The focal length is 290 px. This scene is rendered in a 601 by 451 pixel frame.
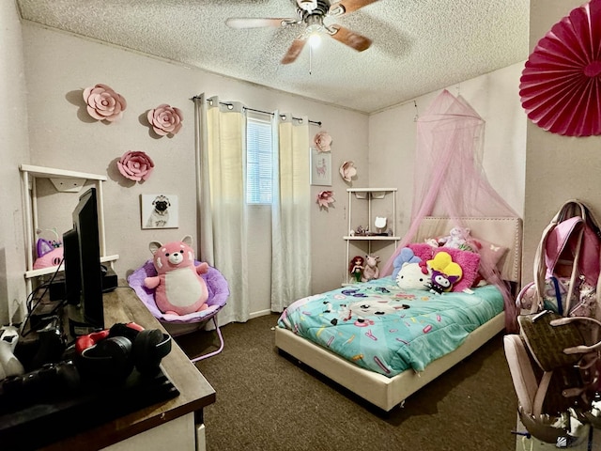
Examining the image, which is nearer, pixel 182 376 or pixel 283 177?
pixel 182 376

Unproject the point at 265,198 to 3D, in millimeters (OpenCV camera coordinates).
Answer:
(-403, -306, 3305)

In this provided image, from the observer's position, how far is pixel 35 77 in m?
2.11

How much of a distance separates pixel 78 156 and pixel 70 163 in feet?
0.26

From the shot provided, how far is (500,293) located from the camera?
8.46 feet

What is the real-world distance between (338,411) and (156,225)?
2.10 meters

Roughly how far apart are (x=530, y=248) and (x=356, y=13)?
192cm

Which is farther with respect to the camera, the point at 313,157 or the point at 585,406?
the point at 313,157

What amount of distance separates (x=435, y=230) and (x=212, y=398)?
3.07m

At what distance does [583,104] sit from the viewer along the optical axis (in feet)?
2.66

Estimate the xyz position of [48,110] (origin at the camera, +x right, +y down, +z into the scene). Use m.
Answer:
(-1.88, -0.86, 2.15)

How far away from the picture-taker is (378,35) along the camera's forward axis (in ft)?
7.53

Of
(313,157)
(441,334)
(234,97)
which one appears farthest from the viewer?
(313,157)

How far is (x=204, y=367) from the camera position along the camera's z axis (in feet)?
7.34

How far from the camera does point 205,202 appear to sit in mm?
2785

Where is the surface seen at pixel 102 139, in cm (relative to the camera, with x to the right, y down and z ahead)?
(-163, -71, 238)

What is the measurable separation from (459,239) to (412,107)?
1803mm

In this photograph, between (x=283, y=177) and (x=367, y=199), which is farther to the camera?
(x=367, y=199)

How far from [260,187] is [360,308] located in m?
1.77

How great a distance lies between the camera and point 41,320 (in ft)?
4.02

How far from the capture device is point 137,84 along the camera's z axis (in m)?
2.51

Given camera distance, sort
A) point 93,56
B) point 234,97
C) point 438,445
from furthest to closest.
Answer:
point 234,97 > point 93,56 > point 438,445

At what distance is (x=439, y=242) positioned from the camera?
3.03 metres
